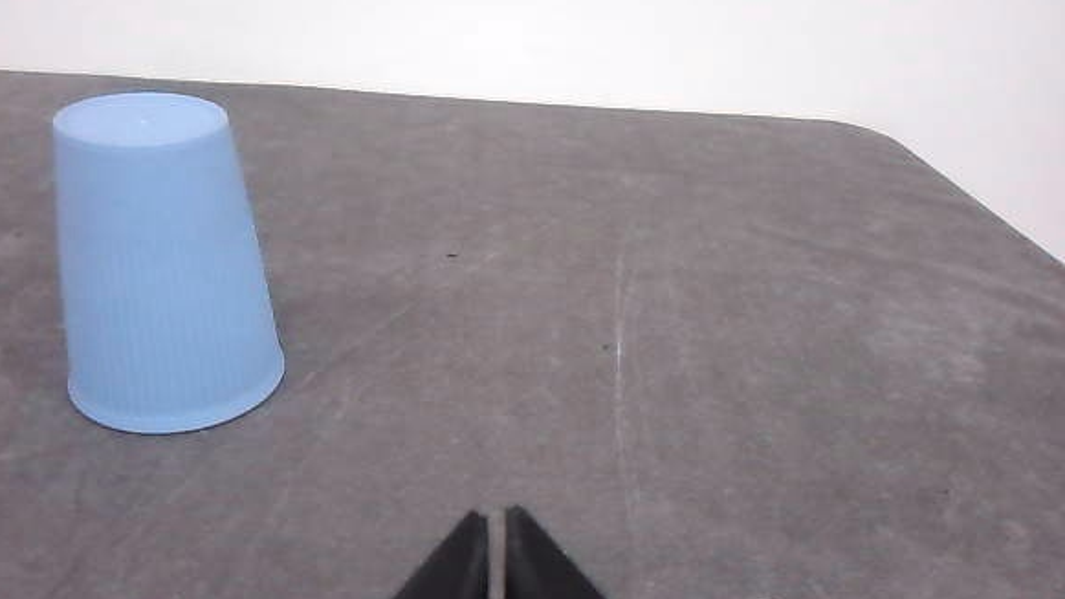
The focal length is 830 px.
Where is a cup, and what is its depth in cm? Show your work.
Pixel: (175, 350)
Edges: (155, 93), (180, 431)
Span in the image = √((180 - 155)² + (431 - 93)²) = 339 px
Real span ≈ 12.5 cm
Distance from the camera = focal length · real span / span in the image = 830 · 12.5 / 339 = 30.6 cm
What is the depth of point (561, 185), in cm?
55.6
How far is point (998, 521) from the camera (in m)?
0.309
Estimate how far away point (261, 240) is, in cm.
45.2
